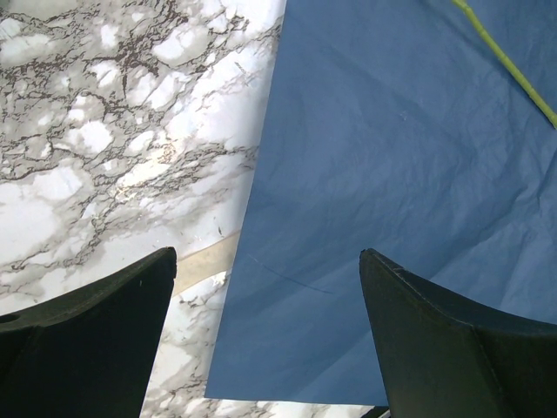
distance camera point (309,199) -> 25.8cm
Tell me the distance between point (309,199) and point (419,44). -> 14.6cm
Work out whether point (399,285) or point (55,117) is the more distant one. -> point (55,117)
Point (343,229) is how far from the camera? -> 27.6cm
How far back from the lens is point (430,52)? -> 26.2cm
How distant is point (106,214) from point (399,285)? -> 23.2cm
